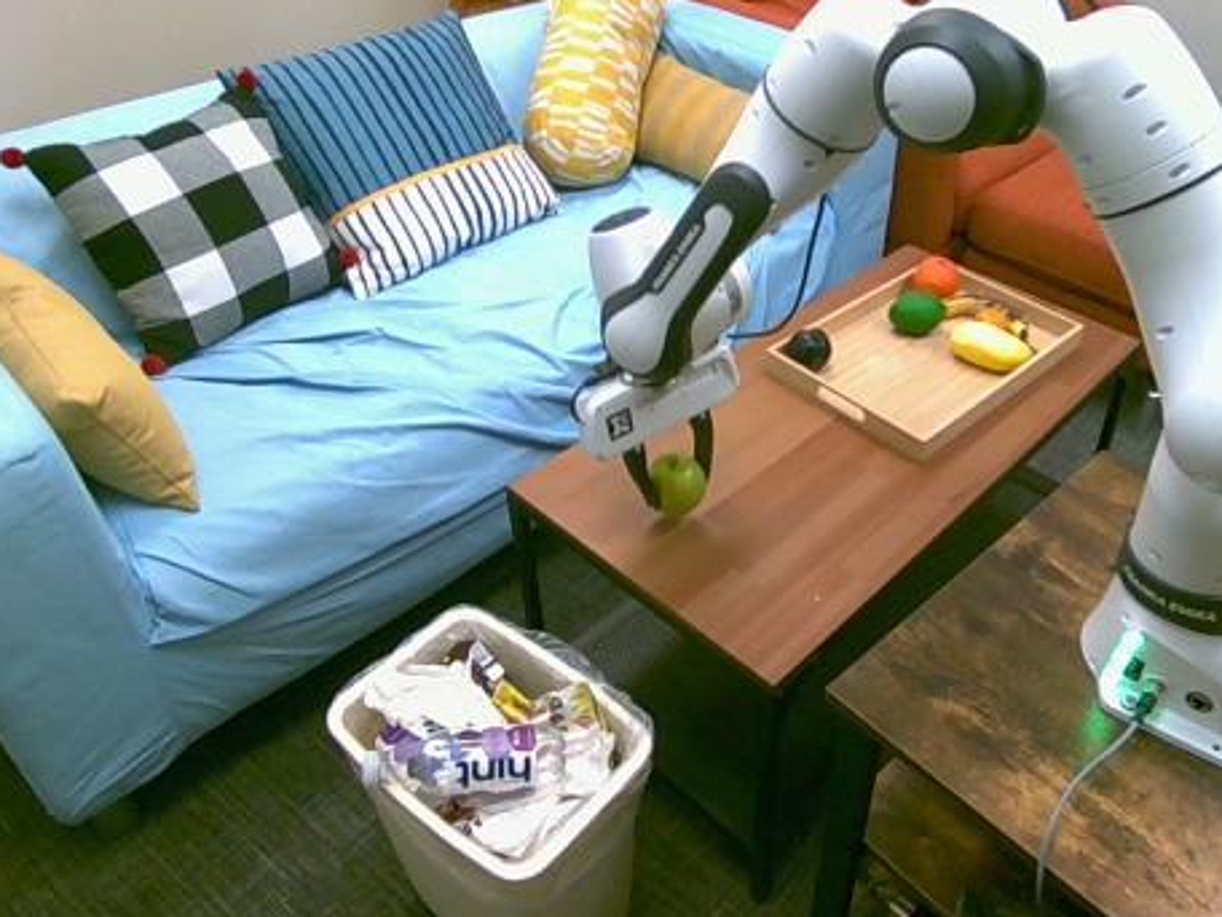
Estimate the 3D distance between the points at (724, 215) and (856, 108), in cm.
14.5
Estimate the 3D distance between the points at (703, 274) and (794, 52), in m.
0.21
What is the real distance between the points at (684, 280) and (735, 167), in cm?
11.8
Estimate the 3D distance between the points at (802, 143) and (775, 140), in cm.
2.4
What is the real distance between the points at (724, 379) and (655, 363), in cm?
23.7
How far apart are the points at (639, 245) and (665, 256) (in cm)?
13.1
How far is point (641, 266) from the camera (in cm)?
110.9
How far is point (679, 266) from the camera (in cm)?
97.2
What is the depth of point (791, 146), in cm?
91.1
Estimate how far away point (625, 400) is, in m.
1.18
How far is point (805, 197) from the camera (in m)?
0.94
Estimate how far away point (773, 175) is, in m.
0.92
